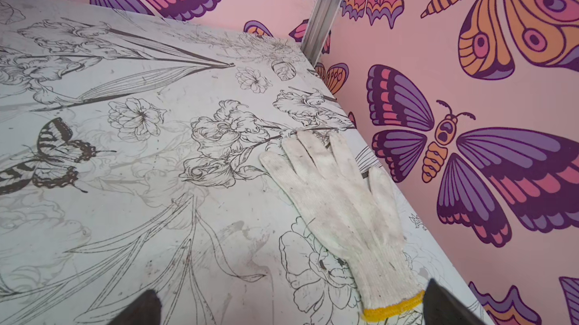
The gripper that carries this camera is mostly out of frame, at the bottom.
the white glove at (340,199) horizontal side vs hand - Right.
TCP to the white glove along tool axis - 7.2 in.
